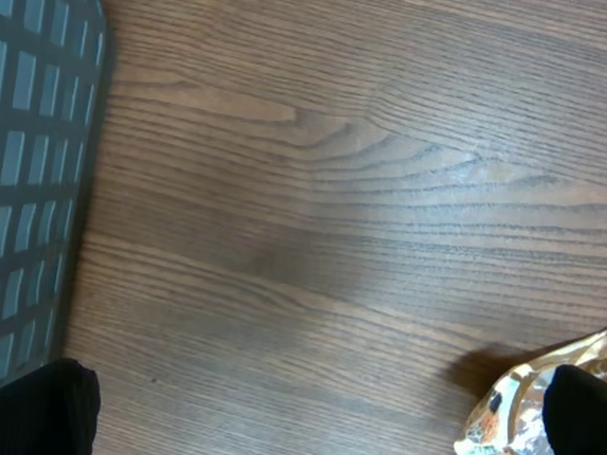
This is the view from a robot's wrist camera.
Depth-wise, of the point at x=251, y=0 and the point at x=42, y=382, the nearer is the point at x=42, y=382.
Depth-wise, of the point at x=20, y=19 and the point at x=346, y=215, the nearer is the point at x=20, y=19.
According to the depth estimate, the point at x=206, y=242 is 0.341 meters from the camera.
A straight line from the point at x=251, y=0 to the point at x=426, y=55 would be 0.127 meters long.
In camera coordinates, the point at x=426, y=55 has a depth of 0.319 meters.
